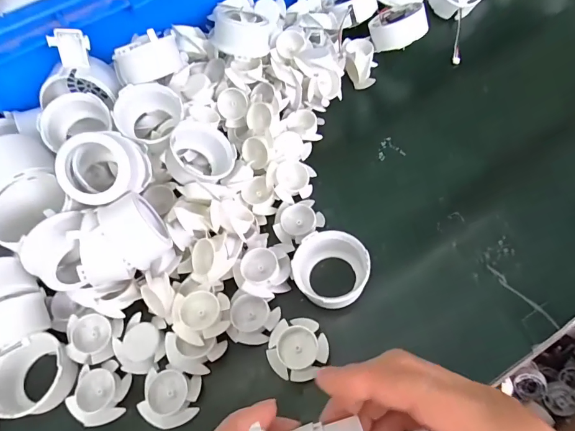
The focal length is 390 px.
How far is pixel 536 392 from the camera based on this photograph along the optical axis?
728 millimetres

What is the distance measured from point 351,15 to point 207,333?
33.6 centimetres

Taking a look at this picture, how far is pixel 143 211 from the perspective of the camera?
0.293 metres

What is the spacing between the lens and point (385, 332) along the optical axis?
0.916ft

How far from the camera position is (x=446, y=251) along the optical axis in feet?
0.971

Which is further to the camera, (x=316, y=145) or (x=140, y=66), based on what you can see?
(x=316, y=145)

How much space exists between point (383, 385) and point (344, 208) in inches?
7.15

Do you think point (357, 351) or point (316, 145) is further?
point (316, 145)

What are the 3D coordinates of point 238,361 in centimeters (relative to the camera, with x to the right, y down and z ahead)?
(-3.5, 10.4, 27.7)

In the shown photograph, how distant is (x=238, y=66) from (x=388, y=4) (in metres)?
0.182

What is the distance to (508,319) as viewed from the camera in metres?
0.268

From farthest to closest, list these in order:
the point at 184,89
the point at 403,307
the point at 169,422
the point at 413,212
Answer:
the point at 184,89
the point at 413,212
the point at 403,307
the point at 169,422

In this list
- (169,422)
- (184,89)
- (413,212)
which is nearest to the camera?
(169,422)

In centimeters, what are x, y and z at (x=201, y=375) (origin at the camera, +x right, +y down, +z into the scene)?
(-5.9, 11.0, 26.8)

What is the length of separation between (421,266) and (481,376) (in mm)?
82

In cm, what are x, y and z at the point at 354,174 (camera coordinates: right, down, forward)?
(6.0, -3.7, 34.4)

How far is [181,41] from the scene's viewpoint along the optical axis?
354 mm

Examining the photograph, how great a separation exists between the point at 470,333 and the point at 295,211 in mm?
156

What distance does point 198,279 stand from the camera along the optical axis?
0.295 meters

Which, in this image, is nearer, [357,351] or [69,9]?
[357,351]

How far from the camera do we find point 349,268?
30.1cm

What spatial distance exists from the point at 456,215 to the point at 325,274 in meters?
0.115

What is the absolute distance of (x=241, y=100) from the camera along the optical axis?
1.175 feet
